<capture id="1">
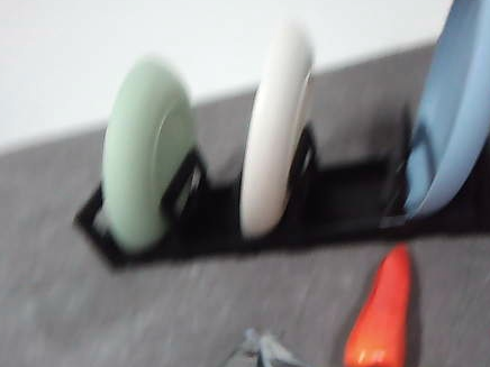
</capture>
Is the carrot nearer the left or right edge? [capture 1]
right
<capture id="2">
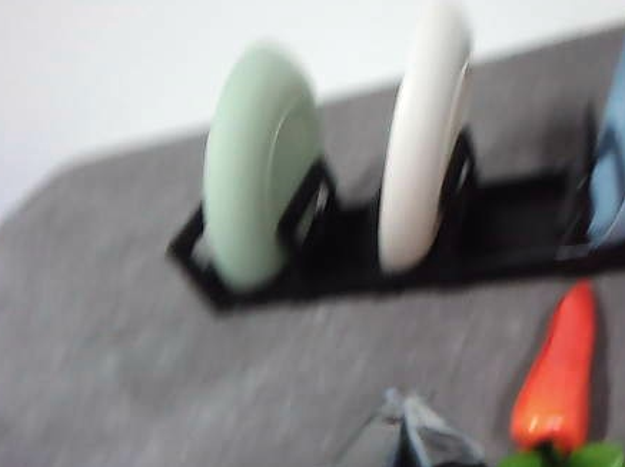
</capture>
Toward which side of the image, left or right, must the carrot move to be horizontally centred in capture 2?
left
